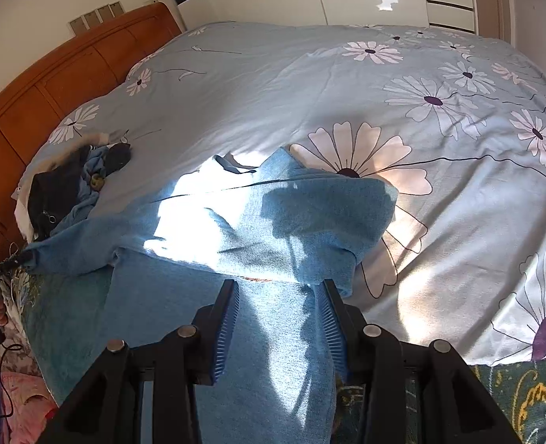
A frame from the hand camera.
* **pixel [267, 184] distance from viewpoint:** 24.8 cm
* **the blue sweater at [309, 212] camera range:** 20.7 cm
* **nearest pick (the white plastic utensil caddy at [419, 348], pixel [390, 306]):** not visible
